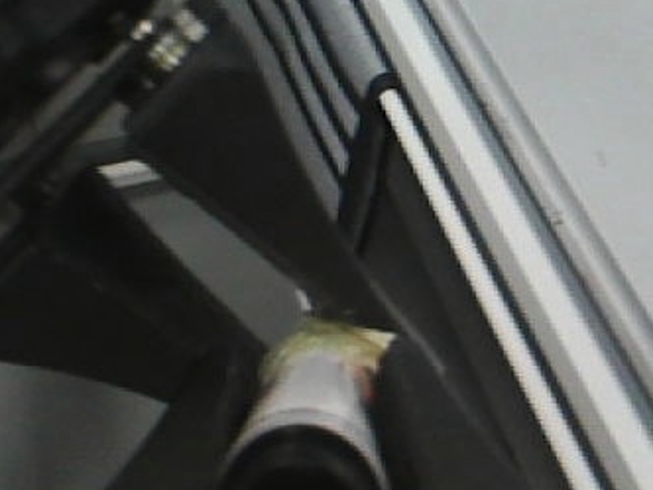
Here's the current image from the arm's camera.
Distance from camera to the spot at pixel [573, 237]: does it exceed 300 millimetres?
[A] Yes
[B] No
A
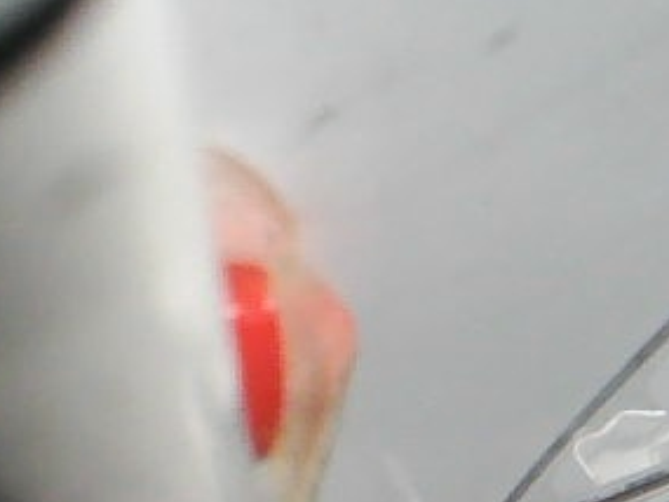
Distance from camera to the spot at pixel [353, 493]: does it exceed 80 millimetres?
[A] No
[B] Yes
B
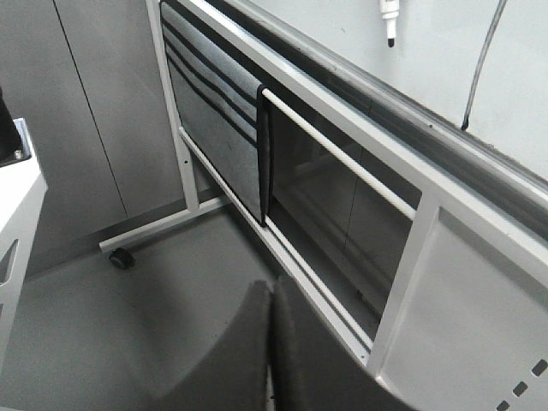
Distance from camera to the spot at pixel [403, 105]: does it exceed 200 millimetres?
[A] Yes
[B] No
A
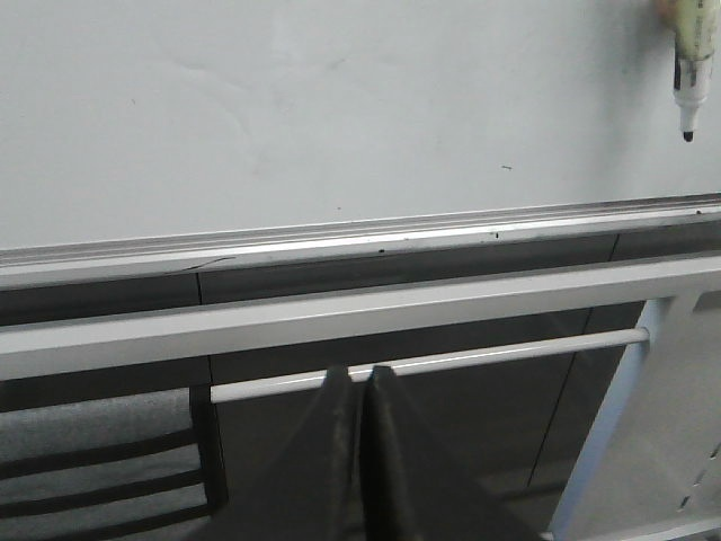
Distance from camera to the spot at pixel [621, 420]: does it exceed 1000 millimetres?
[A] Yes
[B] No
B
